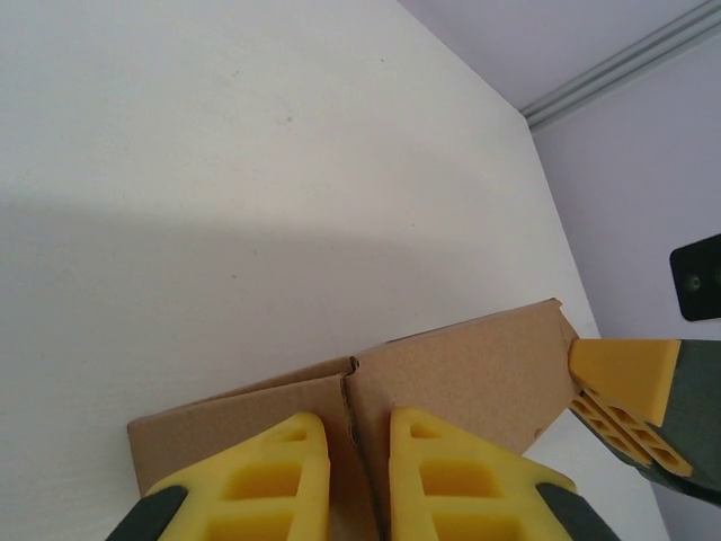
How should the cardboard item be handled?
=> Gently, so it doesn't get crushed.
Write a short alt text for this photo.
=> Yellow gripper fingers over brown cardboard on a white surface
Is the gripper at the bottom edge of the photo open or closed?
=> Its two fingers are close together, so it looks nearly closed.
Distance from the jaw tips to the box at (473, 373) along the approach axis?
=> 3 centimetres
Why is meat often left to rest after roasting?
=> So it keeps more of its juices when cut.
